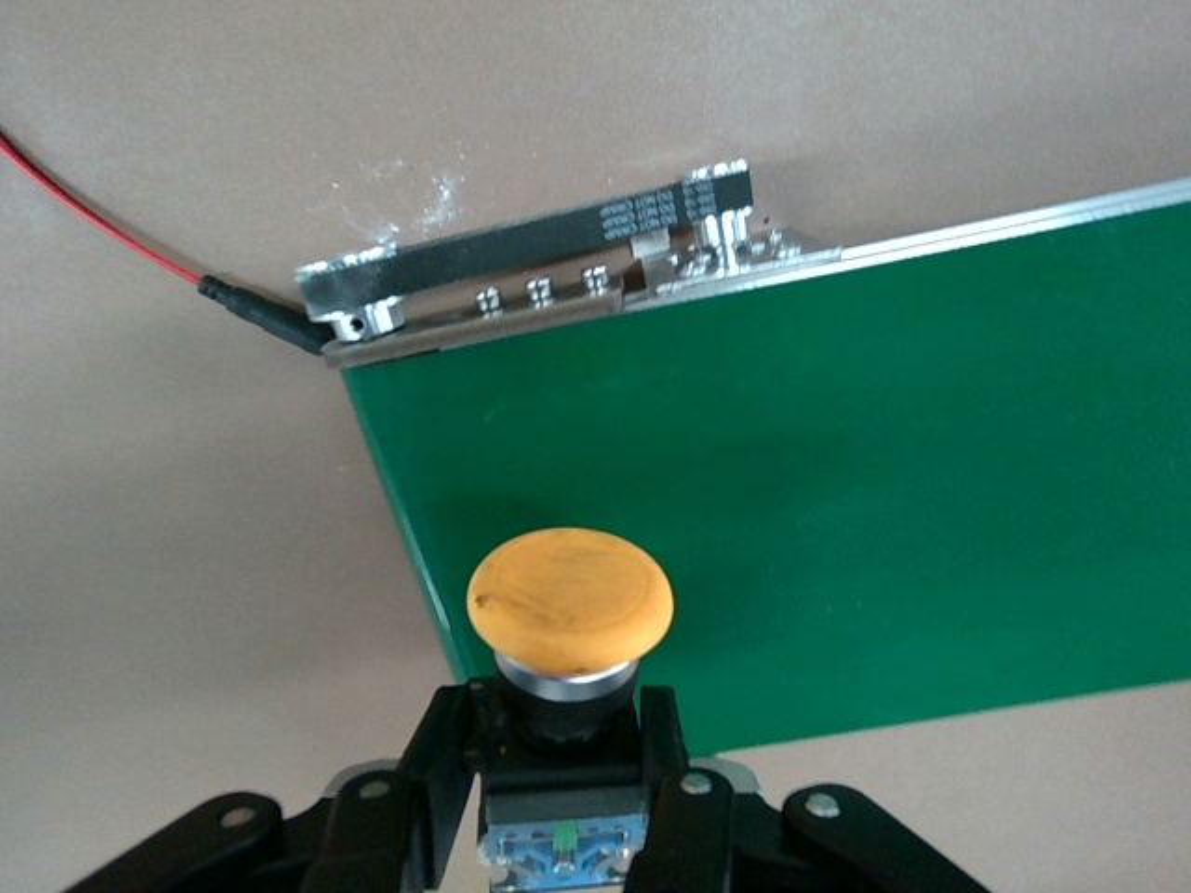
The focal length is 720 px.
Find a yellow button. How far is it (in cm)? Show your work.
Location: (568, 599)
Endpoints: (468, 601), (672, 601)
Size in pixels = 672 − 468 = 204 px
Physical size ≈ 3.9 cm
Depth = focal length × physical size ÷ size in pixels = 720 × 3.9 ÷ 204 = 13.8 cm
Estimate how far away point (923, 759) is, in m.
0.33
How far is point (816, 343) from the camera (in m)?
0.18
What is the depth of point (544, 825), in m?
0.14
